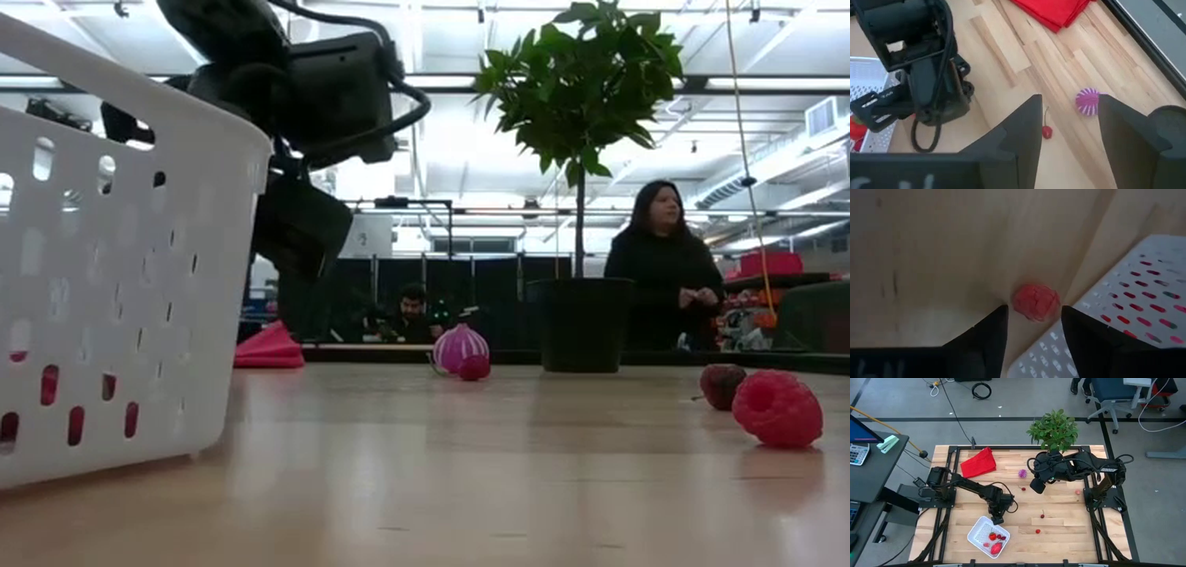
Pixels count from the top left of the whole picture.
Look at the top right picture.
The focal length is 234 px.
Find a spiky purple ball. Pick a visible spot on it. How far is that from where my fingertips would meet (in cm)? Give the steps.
Where the fingertips would meet: at (1073, 101), depth ≈ 10.9 cm
Spiky purple ball: at (1087, 101), depth ≈ 44.8 cm
Ahead = object depth - fingertip depth = 44.8 - 10.9 = 33.9 cm
Right of the fingertips ≈ 5.9 cm
Down from the fingertips ≈ 5.8 cm
Distance = √(ahead² + right² + down²) = √(33.9² + 5.9² + 5.8²) = 34.9 cm
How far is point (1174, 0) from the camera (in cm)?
178.0
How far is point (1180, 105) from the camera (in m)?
0.505
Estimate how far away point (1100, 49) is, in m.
0.548
